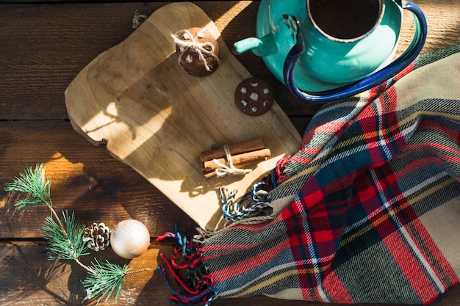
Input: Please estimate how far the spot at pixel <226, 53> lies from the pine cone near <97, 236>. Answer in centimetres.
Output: My estimate is 27.9 centimetres.
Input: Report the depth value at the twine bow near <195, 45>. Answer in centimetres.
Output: About 79.0 centimetres.
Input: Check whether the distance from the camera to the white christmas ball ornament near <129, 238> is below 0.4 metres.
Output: no
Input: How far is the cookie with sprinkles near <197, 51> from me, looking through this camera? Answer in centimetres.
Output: Roughly 79.5 centimetres.
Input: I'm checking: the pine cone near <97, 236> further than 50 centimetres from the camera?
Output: yes
